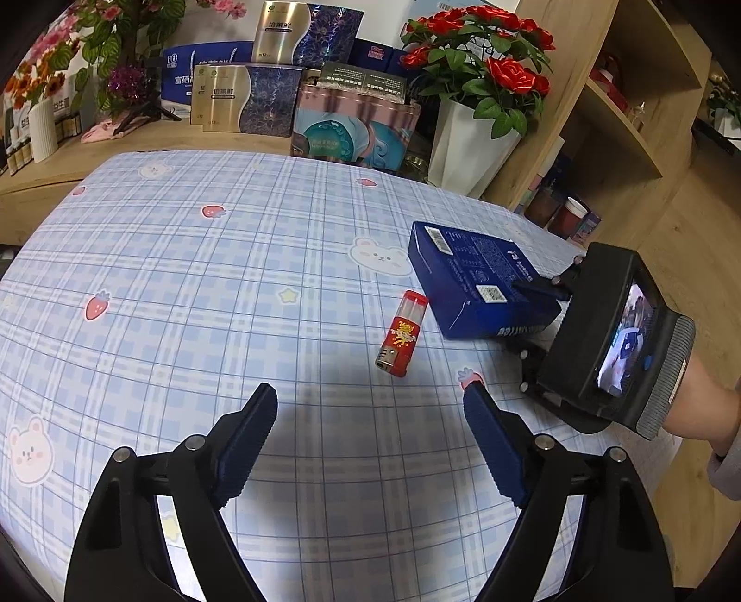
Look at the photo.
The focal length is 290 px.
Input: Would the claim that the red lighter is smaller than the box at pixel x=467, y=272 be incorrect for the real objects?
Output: no
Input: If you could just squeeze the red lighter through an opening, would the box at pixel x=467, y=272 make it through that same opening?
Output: no
